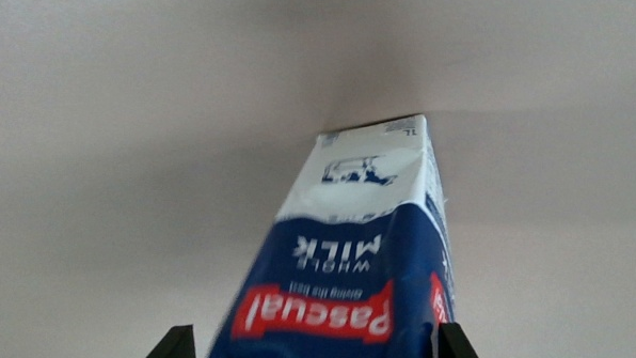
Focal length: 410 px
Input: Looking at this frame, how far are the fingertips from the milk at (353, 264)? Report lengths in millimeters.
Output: Around 33 millimeters, I'd say.
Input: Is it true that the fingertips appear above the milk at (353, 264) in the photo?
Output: No.
